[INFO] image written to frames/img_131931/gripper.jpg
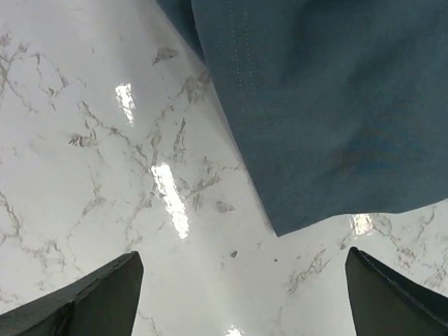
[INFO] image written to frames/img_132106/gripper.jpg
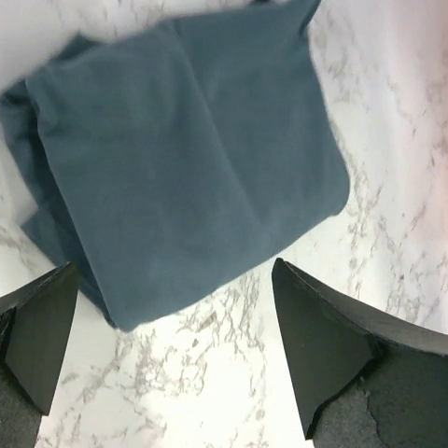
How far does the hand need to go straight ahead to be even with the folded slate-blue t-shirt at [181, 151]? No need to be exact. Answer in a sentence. The folded slate-blue t-shirt at [181, 151] is 12 centimetres ahead.
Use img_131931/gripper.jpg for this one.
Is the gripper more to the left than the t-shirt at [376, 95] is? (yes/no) Yes
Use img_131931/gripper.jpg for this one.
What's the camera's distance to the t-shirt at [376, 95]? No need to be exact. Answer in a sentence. I'd estimate 22 centimetres.
